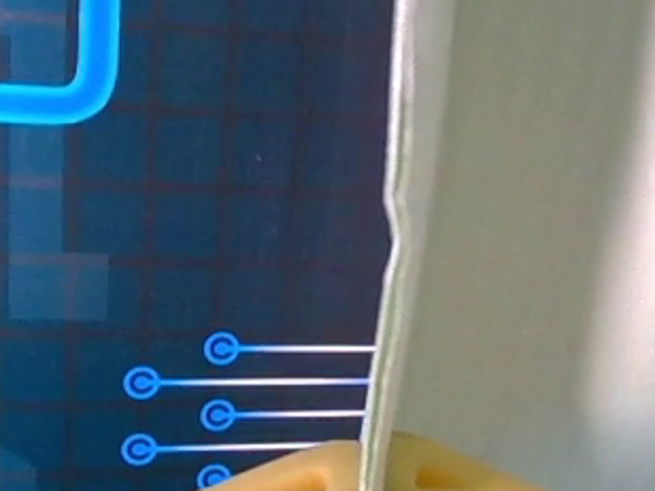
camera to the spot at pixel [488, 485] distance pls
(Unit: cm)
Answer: 7.9
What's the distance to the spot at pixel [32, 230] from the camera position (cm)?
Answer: 39.4
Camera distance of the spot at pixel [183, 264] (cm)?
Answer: 41.1
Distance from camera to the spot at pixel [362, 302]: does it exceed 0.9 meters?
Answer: no
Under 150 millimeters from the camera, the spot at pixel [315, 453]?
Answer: yes
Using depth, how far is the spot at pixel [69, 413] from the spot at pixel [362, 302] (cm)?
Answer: 15.6
